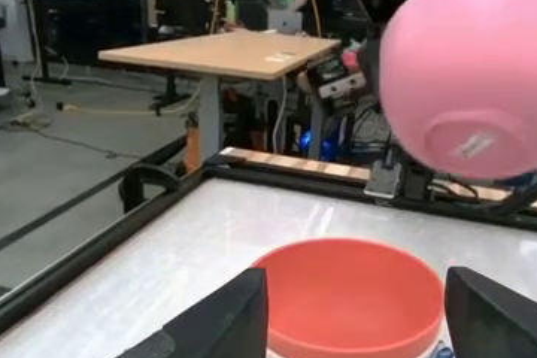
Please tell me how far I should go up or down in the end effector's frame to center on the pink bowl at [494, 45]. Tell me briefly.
4.8 centimetres up relative to the gripper axis.
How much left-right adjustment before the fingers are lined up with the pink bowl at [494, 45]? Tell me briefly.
About 9.3 centimetres right, I think.
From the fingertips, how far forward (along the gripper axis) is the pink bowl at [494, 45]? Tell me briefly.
19.2 centimetres in the pointing direction.
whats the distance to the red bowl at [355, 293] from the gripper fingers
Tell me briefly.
Looks like 30.8 centimetres.
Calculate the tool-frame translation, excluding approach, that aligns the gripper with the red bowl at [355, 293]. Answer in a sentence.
It's 2.6 centimetres right and 15.4 centimetres down.
